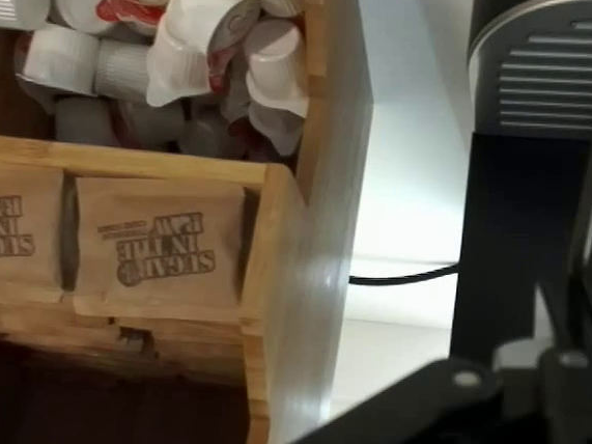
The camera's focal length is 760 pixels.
[request] If you stretched a string from the point at (415, 260) straight to the point at (378, 277), how long would it be? [mm] Answer in a sentence.
[reply] The 3D distance between the point at (415, 260) and the point at (378, 277) comes to 58 millimeters.
[request] Would you say the point at (455, 221) or the wooden organizer at pixel (285, 254) is farther from the camera? Answer in a sentence.
[reply] As for the point at (455, 221) and the wooden organizer at pixel (285, 254), the farther away is the point at (455, 221).
